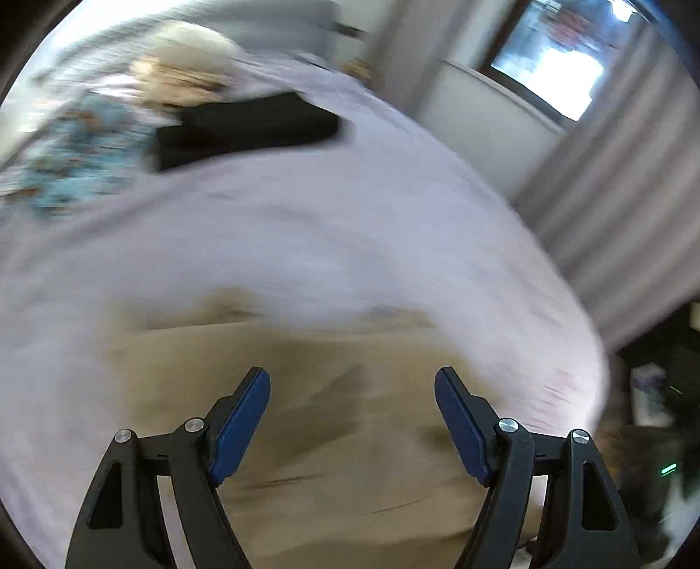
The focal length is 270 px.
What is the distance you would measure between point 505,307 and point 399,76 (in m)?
1.551

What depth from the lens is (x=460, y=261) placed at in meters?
0.491

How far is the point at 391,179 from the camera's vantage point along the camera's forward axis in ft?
1.917

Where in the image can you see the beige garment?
[332,437]

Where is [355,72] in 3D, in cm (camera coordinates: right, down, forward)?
(2.3, -145.9, 127.5)

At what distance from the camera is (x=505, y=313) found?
1.481 feet

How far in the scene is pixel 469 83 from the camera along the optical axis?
0.926 metres

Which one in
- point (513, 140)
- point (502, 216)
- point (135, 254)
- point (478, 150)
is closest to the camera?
point (135, 254)

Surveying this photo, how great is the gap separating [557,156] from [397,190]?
81.0 centimetres

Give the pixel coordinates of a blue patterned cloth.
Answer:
(83,153)

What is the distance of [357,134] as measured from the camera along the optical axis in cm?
68.3

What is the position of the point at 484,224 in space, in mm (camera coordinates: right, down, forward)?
(328, -186, 593)

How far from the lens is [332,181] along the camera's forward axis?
0.516 m

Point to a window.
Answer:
(564, 47)

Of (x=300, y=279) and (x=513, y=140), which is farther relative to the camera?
(x=513, y=140)

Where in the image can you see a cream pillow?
[188,57]

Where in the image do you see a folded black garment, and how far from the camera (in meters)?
[245,127], 0.482 meters

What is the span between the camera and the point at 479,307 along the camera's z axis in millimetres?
441

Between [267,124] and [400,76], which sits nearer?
[267,124]

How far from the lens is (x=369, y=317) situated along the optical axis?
370 mm

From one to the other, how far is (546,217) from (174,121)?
137.5cm

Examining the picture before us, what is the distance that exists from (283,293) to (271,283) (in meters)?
0.022
